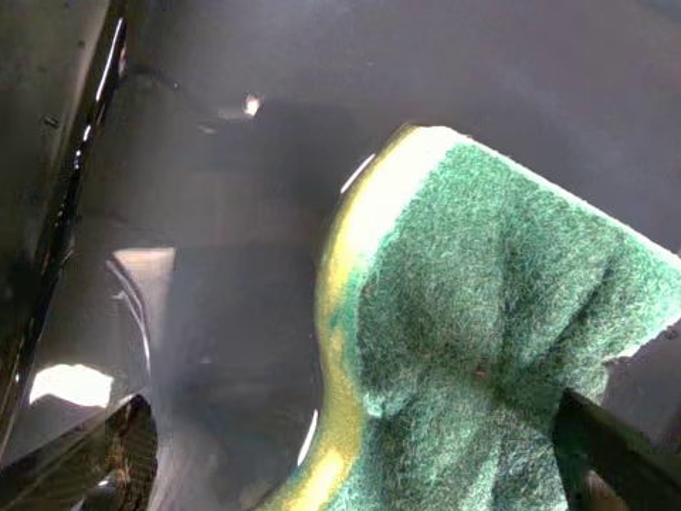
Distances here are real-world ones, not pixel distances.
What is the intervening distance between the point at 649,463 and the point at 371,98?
0.08 m

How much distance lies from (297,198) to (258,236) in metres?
0.01

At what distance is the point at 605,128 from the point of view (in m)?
0.11

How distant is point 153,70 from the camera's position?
95 millimetres

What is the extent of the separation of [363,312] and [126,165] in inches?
2.37

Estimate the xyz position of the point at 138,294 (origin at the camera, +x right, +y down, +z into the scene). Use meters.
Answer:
(-0.045, 0.009, 0.105)

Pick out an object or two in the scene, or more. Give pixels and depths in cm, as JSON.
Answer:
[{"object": "green-and-yellow sponge", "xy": [497, 312], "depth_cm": 8.3}]

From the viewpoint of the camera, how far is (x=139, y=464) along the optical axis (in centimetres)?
9.0

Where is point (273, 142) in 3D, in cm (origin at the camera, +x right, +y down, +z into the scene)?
(-1.5, -2.5, 10.1)

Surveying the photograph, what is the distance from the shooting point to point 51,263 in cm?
9.9

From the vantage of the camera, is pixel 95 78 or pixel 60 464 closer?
pixel 60 464

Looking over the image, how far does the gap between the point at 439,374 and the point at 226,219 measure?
0.06m

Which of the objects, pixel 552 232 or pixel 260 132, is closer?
pixel 552 232

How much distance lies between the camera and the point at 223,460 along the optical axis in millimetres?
117

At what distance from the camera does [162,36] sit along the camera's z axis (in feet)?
0.31

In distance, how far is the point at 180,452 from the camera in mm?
115

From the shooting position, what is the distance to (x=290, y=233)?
0.11m
